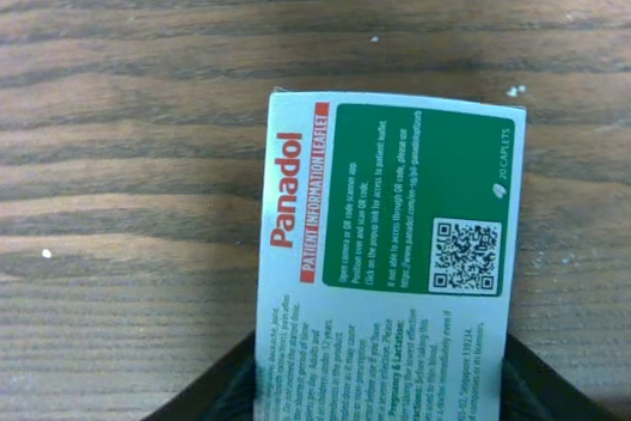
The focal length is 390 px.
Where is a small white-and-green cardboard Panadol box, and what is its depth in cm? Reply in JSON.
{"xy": [391, 197], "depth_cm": 7.2}
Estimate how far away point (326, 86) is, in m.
0.10
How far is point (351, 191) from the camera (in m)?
0.07
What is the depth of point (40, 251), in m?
0.11
